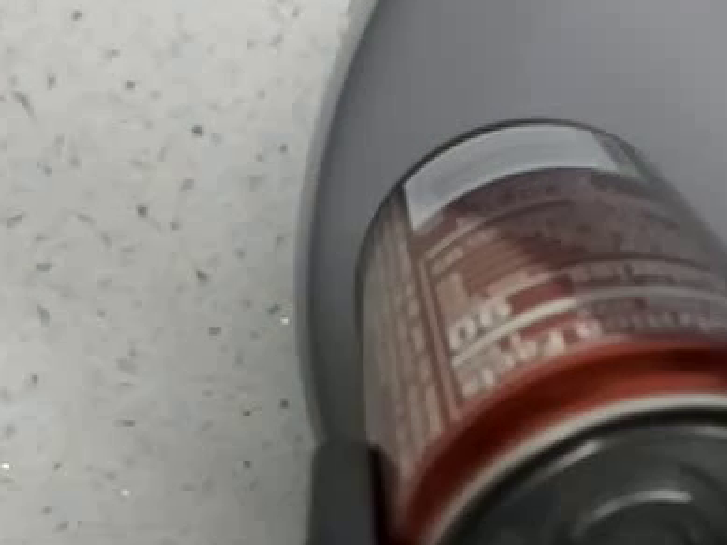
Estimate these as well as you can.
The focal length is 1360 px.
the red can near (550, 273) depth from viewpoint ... 160 mm
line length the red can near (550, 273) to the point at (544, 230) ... 13 mm
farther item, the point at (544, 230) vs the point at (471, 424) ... the point at (544, 230)
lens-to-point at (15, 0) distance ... 246 mm
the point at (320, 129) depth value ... 238 mm
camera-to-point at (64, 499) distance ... 288 mm
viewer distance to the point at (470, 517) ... 136 mm
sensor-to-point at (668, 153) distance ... 254 mm
